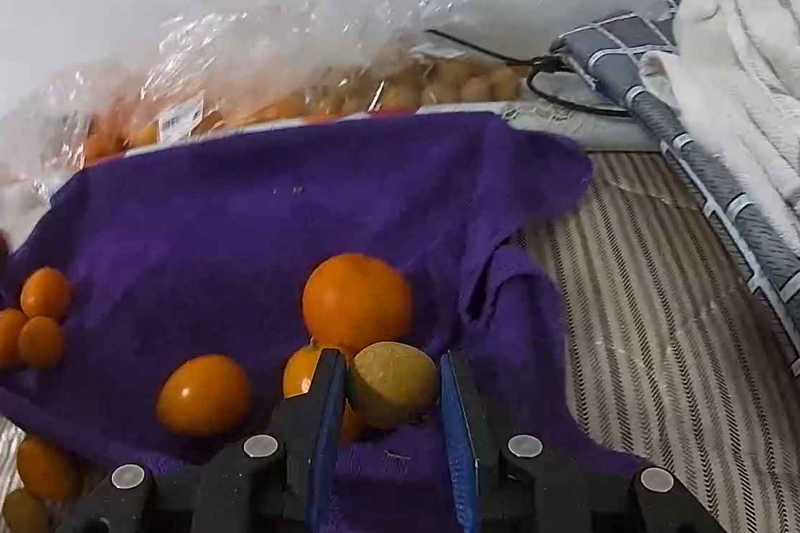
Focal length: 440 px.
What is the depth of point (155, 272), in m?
0.237
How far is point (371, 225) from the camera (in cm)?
22.3
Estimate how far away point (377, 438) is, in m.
0.140
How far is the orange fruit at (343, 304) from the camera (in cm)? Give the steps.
True size ≈ 4.1 cm
Edges: (304, 318), (407, 283)
Size in the image = √((407 - 304)² + (318 - 283)²) = 109 px
Depth = focal length × true size / size in the image = 440 × 4.1 / 109 = 16.6 cm
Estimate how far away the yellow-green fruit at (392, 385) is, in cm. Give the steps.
True size ≈ 2.3 cm
Edges: (367, 347), (414, 417)
Size in the image = √((414 - 367)² + (417 - 347)²) = 84 px
Depth = focal length × true size / size in the image = 440 × 2.3 / 84 = 12.0 cm
